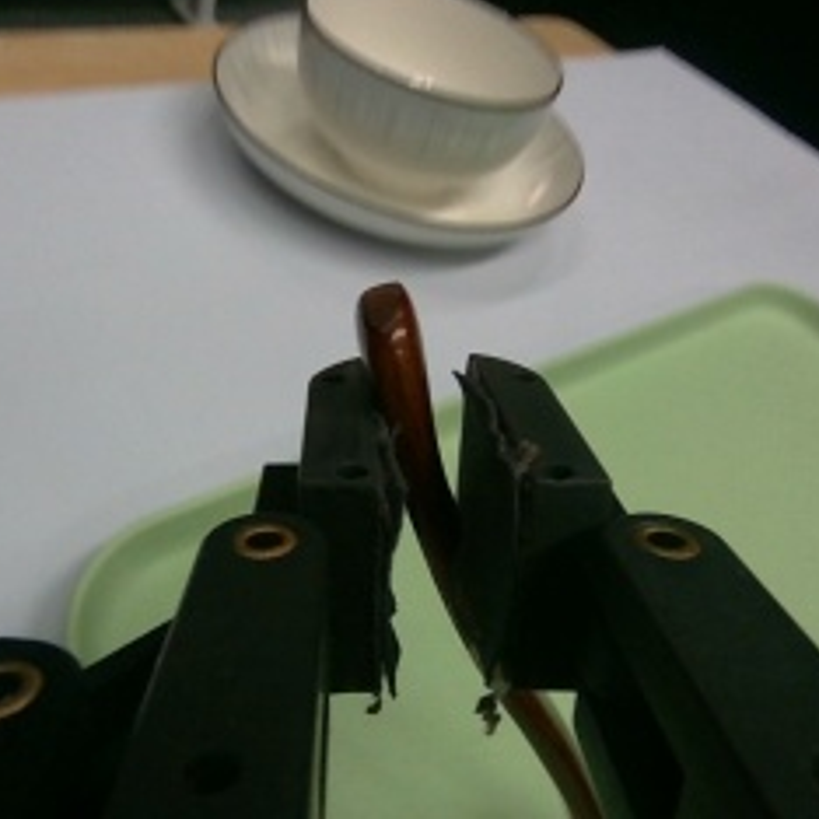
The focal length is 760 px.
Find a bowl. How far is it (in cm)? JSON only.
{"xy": [439, 57], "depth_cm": 36.4}
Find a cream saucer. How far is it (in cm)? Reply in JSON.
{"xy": [516, 197], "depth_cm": 35.7}
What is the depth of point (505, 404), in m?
0.093
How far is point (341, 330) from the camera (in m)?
0.292
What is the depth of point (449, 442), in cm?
26.0
